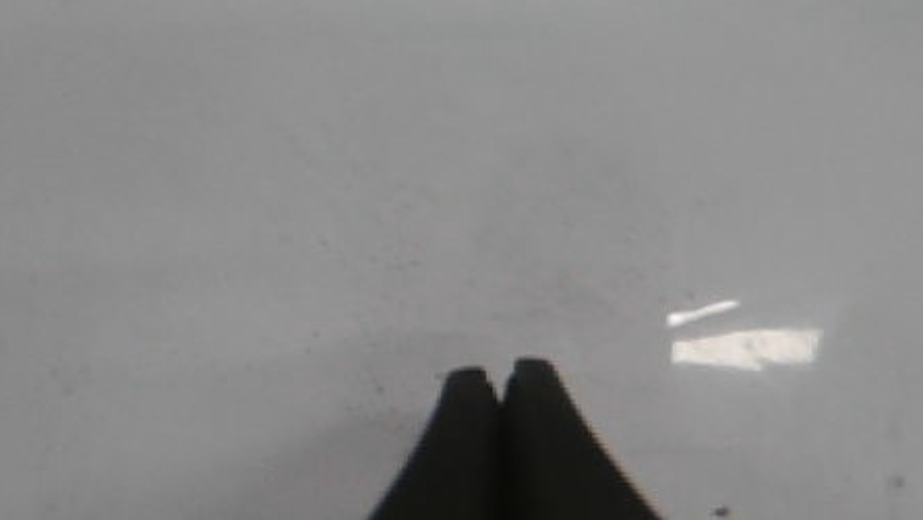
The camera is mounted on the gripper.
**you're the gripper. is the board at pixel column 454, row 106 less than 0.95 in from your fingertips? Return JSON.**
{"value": false}

